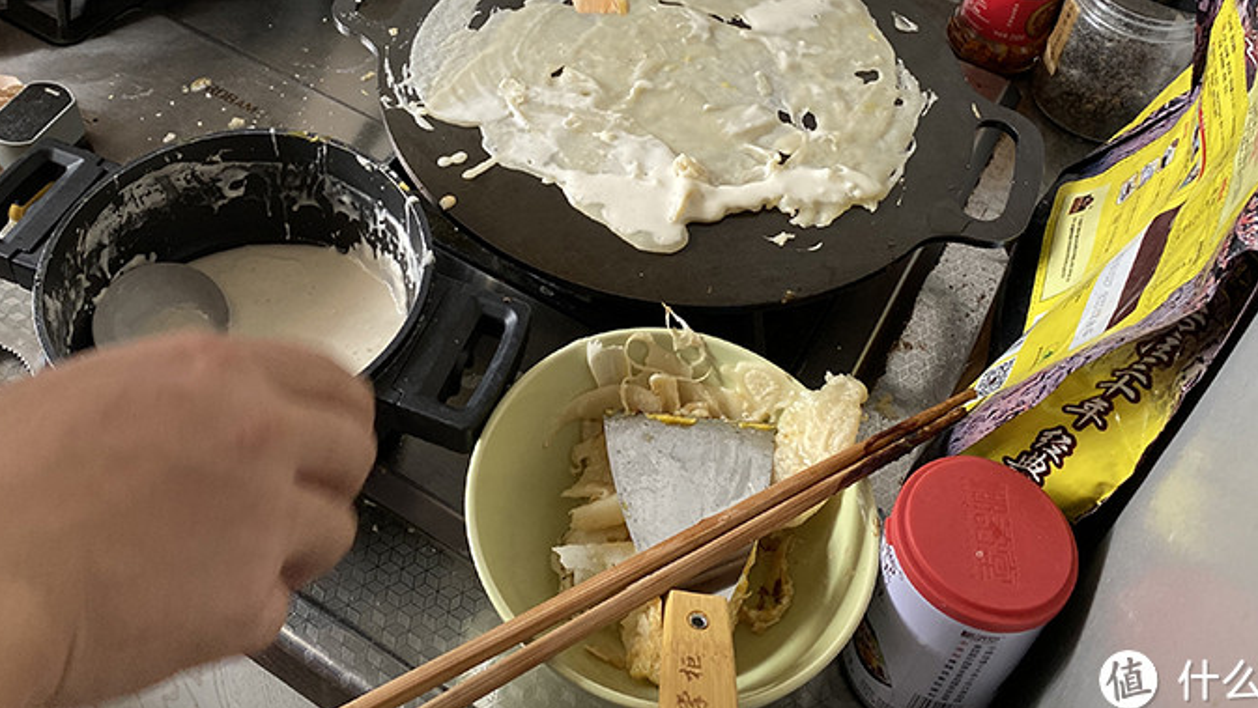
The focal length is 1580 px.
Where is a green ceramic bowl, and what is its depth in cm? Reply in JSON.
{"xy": [544, 516], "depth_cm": 74.1}
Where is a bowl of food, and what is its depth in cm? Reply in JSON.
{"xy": [571, 514], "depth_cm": 74.2}
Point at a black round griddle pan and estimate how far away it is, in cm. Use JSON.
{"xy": [731, 240], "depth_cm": 82.6}
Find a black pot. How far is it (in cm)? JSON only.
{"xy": [240, 215], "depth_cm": 83.1}
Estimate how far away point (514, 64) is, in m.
0.921
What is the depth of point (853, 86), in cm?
91.8
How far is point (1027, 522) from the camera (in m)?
0.643
